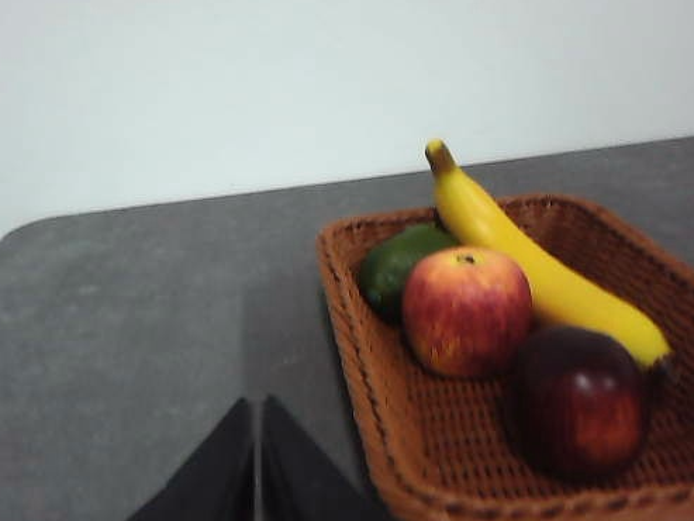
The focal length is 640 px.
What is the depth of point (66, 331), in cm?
49.9
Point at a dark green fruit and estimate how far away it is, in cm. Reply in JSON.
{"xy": [396, 266], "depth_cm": 40.1}
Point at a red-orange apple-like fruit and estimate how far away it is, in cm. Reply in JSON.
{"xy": [466, 309], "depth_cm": 33.3}
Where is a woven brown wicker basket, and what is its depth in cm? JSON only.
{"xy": [417, 480], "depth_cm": 23.3}
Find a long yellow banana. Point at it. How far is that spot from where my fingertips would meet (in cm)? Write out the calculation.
Where the fingertips would meet: pixel (263, 416), depth ≈ 12.3 cm
Long yellow banana: pixel (539, 272), depth ≈ 37.8 cm
Forward = object depth - fingertip depth = 37.8 - 12.3 = 25.5 cm
Right of the fingertips ≈ 16.5 cm
Down from the fingertips ≈ -2.4 cm
Straight-line distance = √(forward² + right² + down²) = √(25.5² + 16.5² + (-2.4)²) = 30.5 cm
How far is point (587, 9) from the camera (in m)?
0.68
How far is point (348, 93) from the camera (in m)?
0.71
